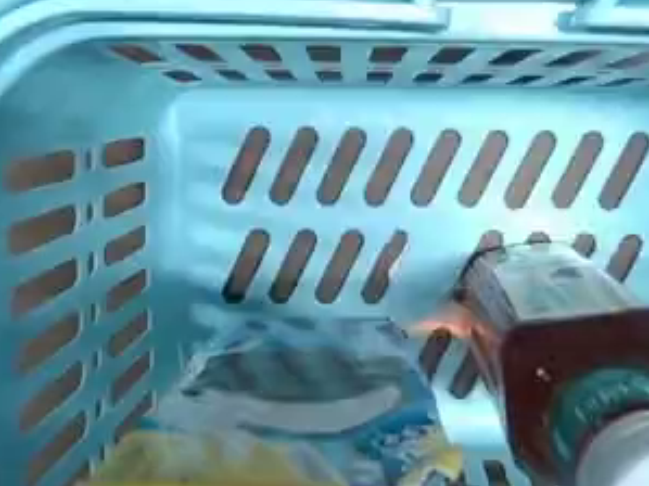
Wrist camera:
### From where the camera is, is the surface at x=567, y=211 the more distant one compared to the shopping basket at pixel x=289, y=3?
yes

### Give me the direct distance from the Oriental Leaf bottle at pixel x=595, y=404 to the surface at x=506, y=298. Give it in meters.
0.082

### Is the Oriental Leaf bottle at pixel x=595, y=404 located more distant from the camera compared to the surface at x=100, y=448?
no

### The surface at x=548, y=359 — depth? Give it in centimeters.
26.5

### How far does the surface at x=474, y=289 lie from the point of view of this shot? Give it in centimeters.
36.4

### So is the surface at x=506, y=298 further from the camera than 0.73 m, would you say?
no

